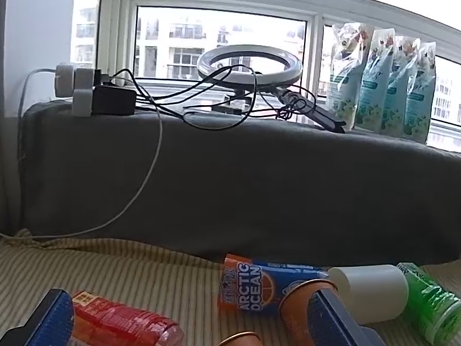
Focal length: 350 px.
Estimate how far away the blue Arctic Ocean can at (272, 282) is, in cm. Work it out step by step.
True size: about 5.9 cm
Edge pixels: (268, 315), (275, 263)
Apparent size = sqrt((275 - 268)^2 + (315 - 263)^2) = 52 px
Distance = focal length * true size / apparent size = 350 * 5.9 / 52 = 39.7 cm
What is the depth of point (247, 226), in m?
0.517
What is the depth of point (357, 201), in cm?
50.5
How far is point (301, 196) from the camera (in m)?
0.503
